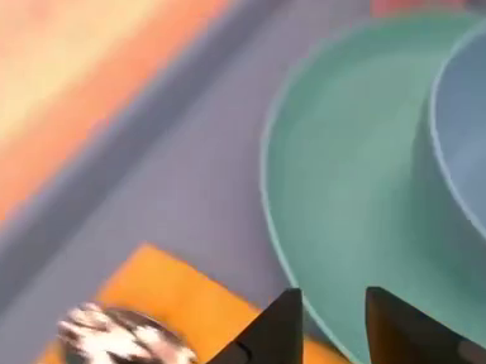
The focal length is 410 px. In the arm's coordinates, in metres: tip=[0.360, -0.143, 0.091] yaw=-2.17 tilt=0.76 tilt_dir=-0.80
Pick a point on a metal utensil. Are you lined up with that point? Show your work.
Metal utensil: at (124, 349)
Spot straight below the gripper: (275, 345)
Offset right in the picture ≈ -0.068 m
Offset up in the picture ≈ -0.004 m
Picture right, in the arm's axes = (cos(yaw), sin(yaw)) = (cos(-2.17), sin(-2.17)) = (-0.564, -0.826)
Picture up, in the arm's axes = (-sin(yaw), cos(yaw)) = (0.826, -0.564)
Move = offset right × picture right + offset up × picture up = -0.068 × (-0.564, -0.826) + (-0.004) × (0.826, -0.564) = (0.035, 0.058) m
Goal = tip + move = (0.360, -0.143) + (0.035, 0.058) = (0.395, -0.085) m
Distance to move = √(0.035² + 0.058²) = 0.068 m
Lined up (within 0.02 m)? 0.068 ≥ 0.02, so no
